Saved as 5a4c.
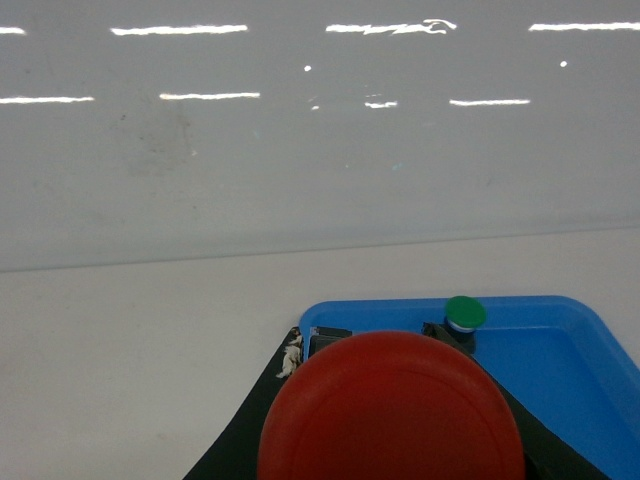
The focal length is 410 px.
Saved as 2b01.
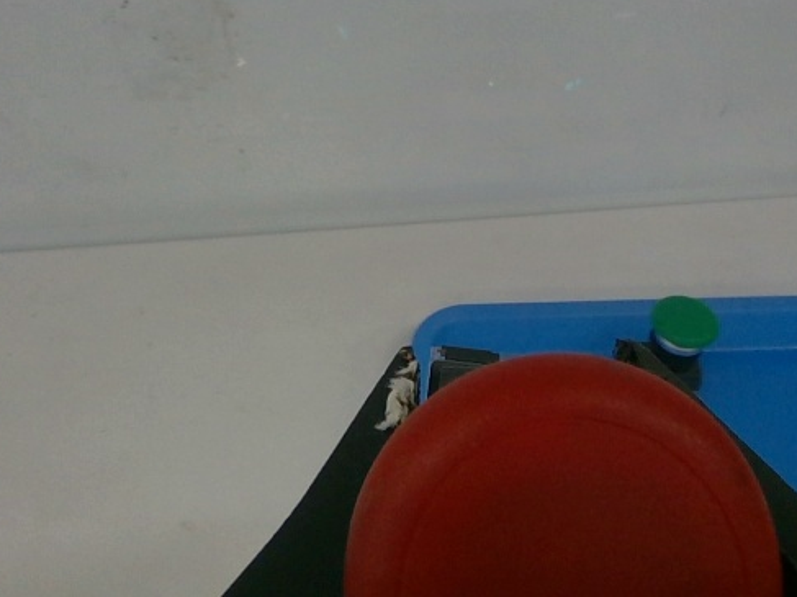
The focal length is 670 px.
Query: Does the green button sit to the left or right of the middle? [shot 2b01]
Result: Right
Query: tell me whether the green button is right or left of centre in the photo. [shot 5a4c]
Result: Right
